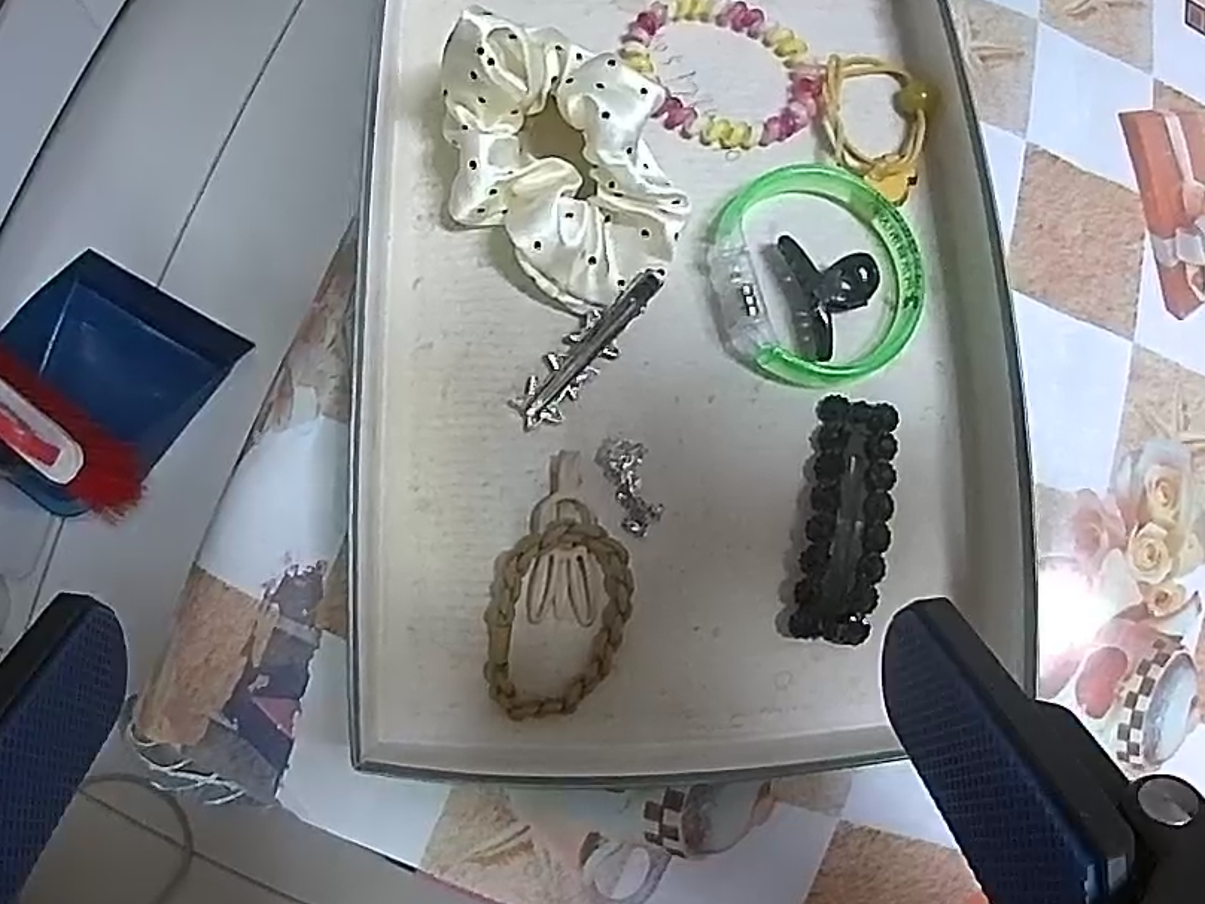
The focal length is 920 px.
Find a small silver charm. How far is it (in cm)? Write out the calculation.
Position in the image: (621, 454)
Opposite edges: (613, 436), (650, 529)
Size in pixels = sqrt((650 - 613)^2 + (529 - 436)^2) = 100 px
Physical size ≈ 3.2 cm
Distance from the camera = focal length * physical size / size in pixels = 920 * 3.2 / 100 = 29.4 cm
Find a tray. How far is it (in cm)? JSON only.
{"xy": [712, 697], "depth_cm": 27.5}
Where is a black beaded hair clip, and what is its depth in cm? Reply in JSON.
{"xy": [852, 475], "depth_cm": 28.6}
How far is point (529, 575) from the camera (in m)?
0.286
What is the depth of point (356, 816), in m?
0.273
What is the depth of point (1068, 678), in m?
0.269
